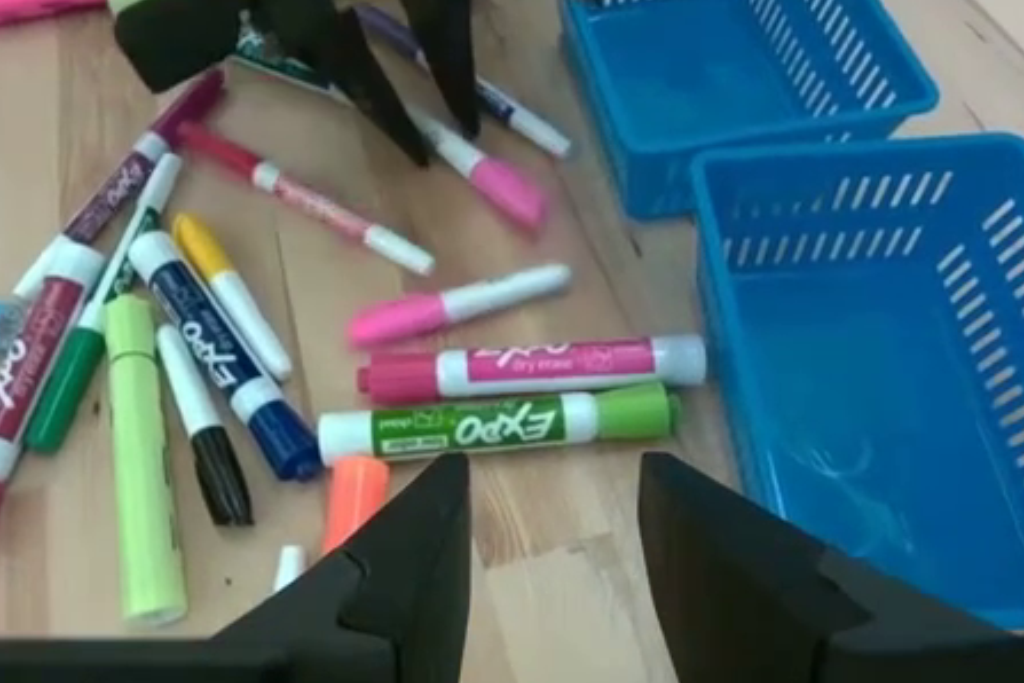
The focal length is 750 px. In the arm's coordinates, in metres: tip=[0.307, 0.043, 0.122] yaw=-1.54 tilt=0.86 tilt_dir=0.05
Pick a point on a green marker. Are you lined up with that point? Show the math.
Green marker: at (631, 413)
Where the gripper would land, going straight down: (532, 625)
Offset right in the image: about 0.034 m
Offset up in the image: about 0.065 m
Image right, in the arm's axes = (cos(yaw), sin(yaw)) = (cos(-1.54), sin(-1.54)) = (0.031, -1.000)
Image up, in the arm's axes = (-sin(yaw), cos(yaw)) = (1.000, 0.031)
Move = offset right * image right + offset up * image up = 0.034 * (0.031, -1.000) + 0.065 * (1.000, 0.031) = (0.066, -0.032) m
Goal = tip + move = (0.307, 0.043) + (0.066, -0.032) = (0.373, 0.011) m
Distance to move = sqrt(0.066^2 + (-0.032)^2) = 0.073 m
Lined up (within 0.02 m)? 0.073 >= 0.02, so no
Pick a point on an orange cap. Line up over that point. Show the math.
Orange cap: at (360, 473)
Where the gripper would land, going straight down: (532, 625)
Offset right in the image: about -0.056 m
Offset up in the image: about 0.045 m
Image right, in the arm's axes = (cos(yaw), sin(yaw)) = (cos(-1.54), sin(-1.54)) = (0.031, -1.000)
Image up, in the arm's axes = (-sin(yaw), cos(yaw)) = (1.000, 0.031)
Move = offset right * image right + offset up * image up = -0.056 * (0.031, -1.000) + 0.045 * (1.000, 0.031) = (0.043, 0.057) m
Goal = tip + move = (0.307, 0.043) + (0.043, 0.057) = (0.350, 0.100) m
Distance to move = sqrt(0.043^2 + 0.057^2) = 0.071 m
Lined up to begin with (within 0.02 m)? 0.071 >= 0.02, so no
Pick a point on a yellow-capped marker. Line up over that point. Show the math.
Yellow-capped marker: at (202, 253)
Where the gripper would land, going straight down: (532, 625)
Offset right in the image: about -0.126 m
Offset up in the image: about 0.138 m
Image right, in the arm's axes = (cos(yaw), sin(yaw)) = (cos(-1.54), sin(-1.54)) = (0.031, -1.000)
Image up, in the arm's axes = (-sin(yaw), cos(yaw)) = (1.000, 0.031)
Move = offset right * image right + offset up * image up = -0.126 * (0.031, -1.000) + 0.138 * (1.000, 0.031) = (0.134, 0.130) m
Goal = tip + move = (0.307, 0.043) + (0.134, 0.130) = (0.441, 0.173) m
Distance to move = sqrt(0.134^2 + 0.130^2) = 0.187 m
Lined up to begin with (within 0.02 m)? 0.187 >= 0.02, so no
